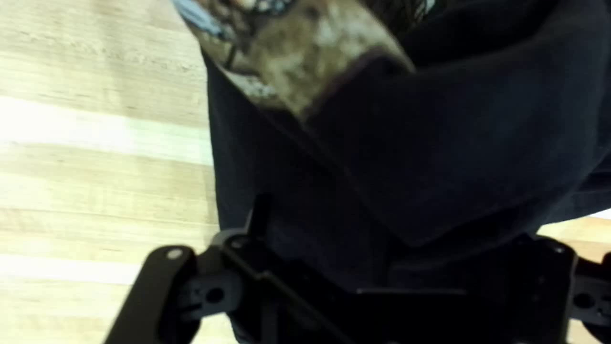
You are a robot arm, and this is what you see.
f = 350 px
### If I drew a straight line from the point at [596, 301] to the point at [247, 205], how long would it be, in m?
0.134 m

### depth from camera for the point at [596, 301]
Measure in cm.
11.1 cm

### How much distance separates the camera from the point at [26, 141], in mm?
196 mm

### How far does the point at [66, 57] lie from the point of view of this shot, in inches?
6.7 in

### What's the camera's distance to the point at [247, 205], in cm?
16.5 cm

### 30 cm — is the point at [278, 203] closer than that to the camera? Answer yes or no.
yes

